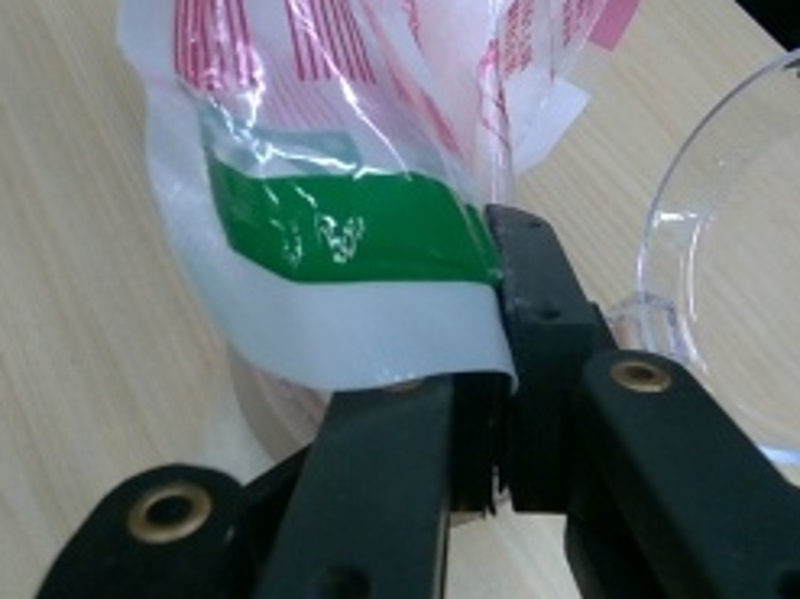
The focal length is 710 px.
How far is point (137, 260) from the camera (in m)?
0.238
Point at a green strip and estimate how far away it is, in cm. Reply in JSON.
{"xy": [325, 228], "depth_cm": 8.4}
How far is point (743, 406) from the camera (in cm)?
29.4
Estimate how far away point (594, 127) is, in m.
0.372
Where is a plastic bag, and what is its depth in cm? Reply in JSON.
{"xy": [377, 98], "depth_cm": 9.1}
